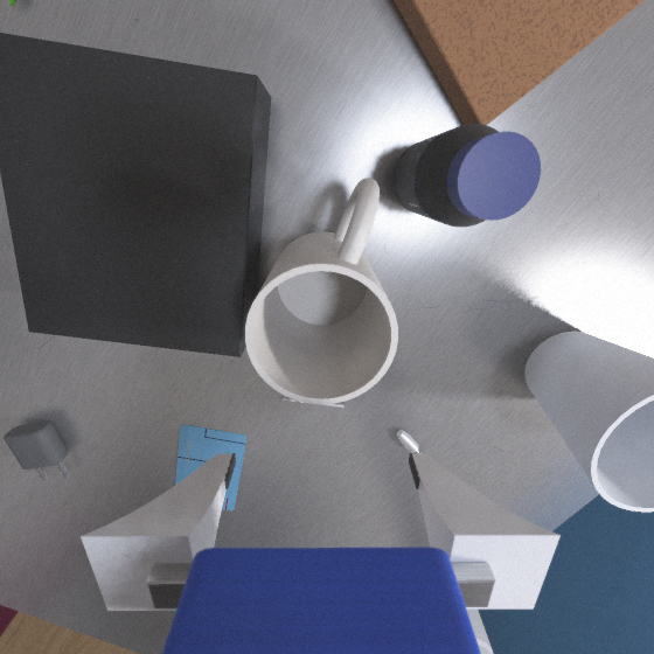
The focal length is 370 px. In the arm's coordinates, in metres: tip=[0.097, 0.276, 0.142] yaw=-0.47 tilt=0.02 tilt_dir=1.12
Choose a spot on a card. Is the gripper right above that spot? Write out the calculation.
Card: pixel (203, 449)
Going straight down, the gripper lands at: (323, 342)
Offset right in the image ≈ -0.098 m
Offset up in the image ≈ -0.098 m
Image right, in the arm's axes = (cos(yaw), sin(yaw)) = (cos(-0.47), sin(-0.47)) = (0.892, -0.453)
Image up, in the arm's axes = (-sin(yaw), cos(yaw)) = (0.453, 0.892)
Move = offset right · image right + offset up · image up = -0.098 · (0.892, -0.453) + (-0.098) · (0.453, 0.892) = (-0.132, -0.043) m
Target = tip + move = (0.097, 0.276) + (-0.132, -0.043) = (-0.035, 0.233) m
Distance to move = √((-0.132)² + (-0.043)²) = 0.139 m
Lined up (within 0.02 m)? 0.139 ≥ 0.02, so no
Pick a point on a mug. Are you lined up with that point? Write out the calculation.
Mug: pixel (325, 313)
Going straight down, the gripper lands at: (323, 342)
Offset right in the image ≈ 0.001 m
Offset up in the image ≈ 0.024 m
Image right, in the arm's axes = (cos(yaw), sin(yaw)) = (cos(-0.47), sin(-0.47)) = (0.892, -0.453)
Image up, in the arm's axes = (-sin(yaw), cos(yaw)) = (0.453, 0.892)
Move = offset right · image right + offset up · image up = 0.001 · (0.892, -0.453) + 0.024 · (0.453, 0.892) = (0.012, 0.021) m
Target = tip + move = (0.097, 0.276) + (0.012, 0.021) = (0.109, 0.297) m
Distance to move = √(0.012² + 0.021²) = 0.024 m
Lined up (within 0.02 m)? 0.024 ≥ 0.02, so no
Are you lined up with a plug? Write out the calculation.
Plug: pixel (408, 442)
Going straight down, the gripper lands at: (323, 342)
Offset right in the image ≈ 0.069 m
Offset up in the image ≈ -0.084 m
Image right, in the arm's axes = (cos(yaw), sin(yaw)) = (cos(-0.47), sin(-0.47)) = (0.892, -0.453)
Image up, in the arm's axes = (-sin(yaw), cos(yaw)) = (0.453, 0.892)
Move = offset right · image right + offset up · image up = 0.069 · (0.892, -0.453) + (-0.084) · (0.453, 0.892) = (0.023, -0.106) m
Target = tip + move = (0.097, 0.276) + (0.023, -0.106) = (0.120, 0.170) m
Distance to move = √(0.023² + (-0.106)²) = 0.108 m
Lined up (within 0.02 m)? 0.108 ≥ 0.02, so no
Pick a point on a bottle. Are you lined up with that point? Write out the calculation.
Bottle: pixel (467, 175)
Going straight down, the gripper lands at: (323, 342)
Offset right in the image ≈ 0.053 m
Offset up in the image ≈ 0.113 m
Image right, in the arm's axes = (cos(yaw), sin(yaw)) = (cos(-0.47), sin(-0.47)) = (0.892, -0.453)
Image up, in the arm's axes = (-sin(yaw), cos(yaw)) = (0.453, 0.892)
Move = offset right · image right + offset up · image up = 0.053 · (0.892, -0.453) + 0.113 · (0.453, 0.892) = (0.098, 0.077) m
Target = tip + move = (0.097, 0.276) + (0.098, 0.077) = (0.195, 0.353) m
Distance to move = √(0.098² + 0.077²) = 0.125 m
Lined up (within 0.02 m)? 0.125 ≥ 0.02, so no
